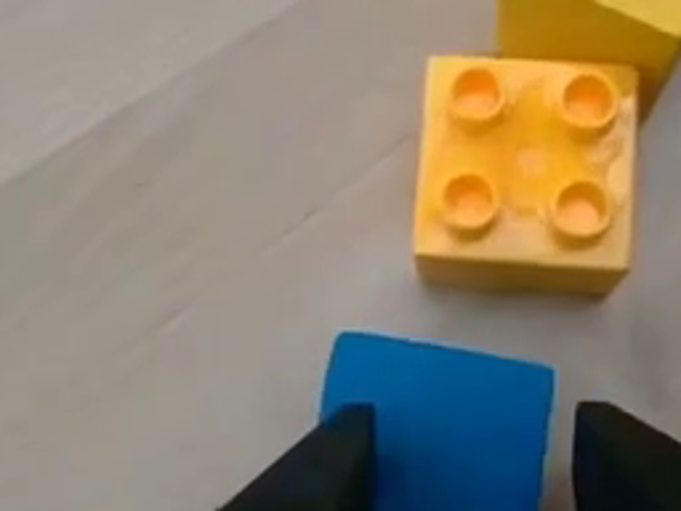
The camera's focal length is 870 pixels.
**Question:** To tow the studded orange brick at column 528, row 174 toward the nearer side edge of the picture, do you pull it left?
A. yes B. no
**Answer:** B

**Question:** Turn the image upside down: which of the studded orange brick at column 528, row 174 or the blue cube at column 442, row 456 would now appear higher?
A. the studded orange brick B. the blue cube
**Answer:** B

